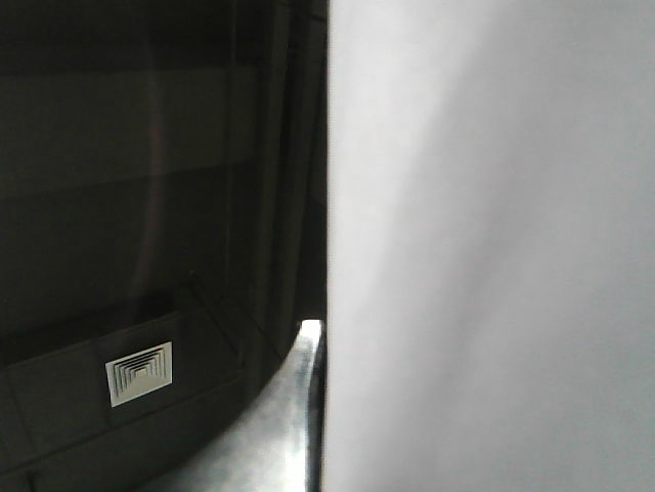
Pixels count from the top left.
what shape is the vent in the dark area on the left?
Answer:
square with nested angled slats
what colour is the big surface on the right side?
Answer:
it's a pale greyish white.
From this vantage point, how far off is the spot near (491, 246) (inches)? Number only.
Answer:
2.3
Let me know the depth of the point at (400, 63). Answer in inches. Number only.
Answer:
2.4
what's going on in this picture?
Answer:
a plain, pale surface fills the right half up close, with a dark area on the left showing a ceiling-style vent and a shiny curved piece poking up at the bottom.
